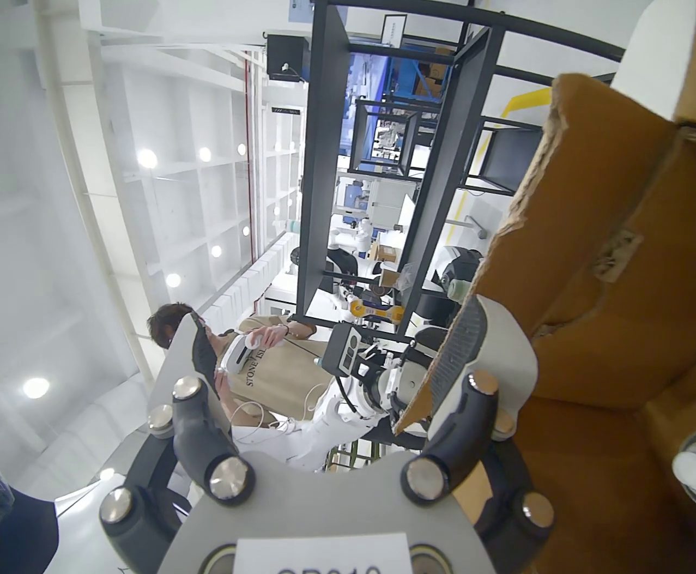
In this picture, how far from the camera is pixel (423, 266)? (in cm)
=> About 69.3cm from the camera.
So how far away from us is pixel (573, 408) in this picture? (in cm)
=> Roughly 23.4cm.
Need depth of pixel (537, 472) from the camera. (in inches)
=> The camera is 7.6in from pixel (537, 472).
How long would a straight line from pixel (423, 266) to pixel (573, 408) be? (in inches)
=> It's about 19.1in.
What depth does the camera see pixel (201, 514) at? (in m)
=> The depth is 0.050m.
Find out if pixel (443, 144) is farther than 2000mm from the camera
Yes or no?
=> No
